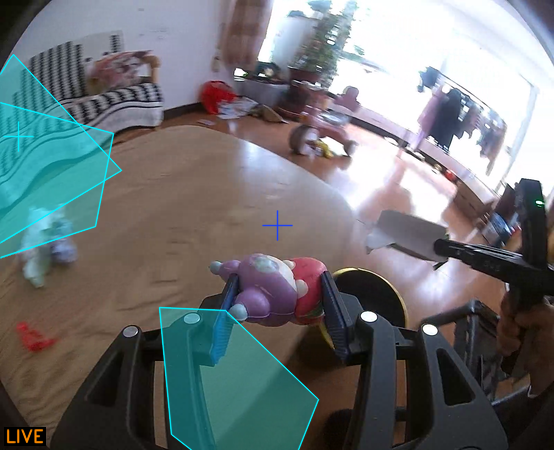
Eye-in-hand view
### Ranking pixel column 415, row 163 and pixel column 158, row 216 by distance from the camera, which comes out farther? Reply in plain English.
Pixel column 415, row 163 is the more distant one.

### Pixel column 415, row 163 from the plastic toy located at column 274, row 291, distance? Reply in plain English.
That's roughly 288.3 centimeters.

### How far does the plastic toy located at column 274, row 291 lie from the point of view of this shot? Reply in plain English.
I'd say 10.0 centimeters.

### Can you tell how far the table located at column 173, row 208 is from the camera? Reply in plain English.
I'd say 27.0 centimeters.

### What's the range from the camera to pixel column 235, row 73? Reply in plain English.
Depth: 199.9 centimeters.

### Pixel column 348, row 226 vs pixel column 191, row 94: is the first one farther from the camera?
No.

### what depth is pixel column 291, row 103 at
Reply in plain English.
I'd estimate 212.1 centimeters.

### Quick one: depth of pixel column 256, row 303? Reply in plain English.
That's 9.4 centimeters.

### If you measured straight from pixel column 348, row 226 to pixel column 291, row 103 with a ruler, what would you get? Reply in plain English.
Just about 226.4 centimeters.

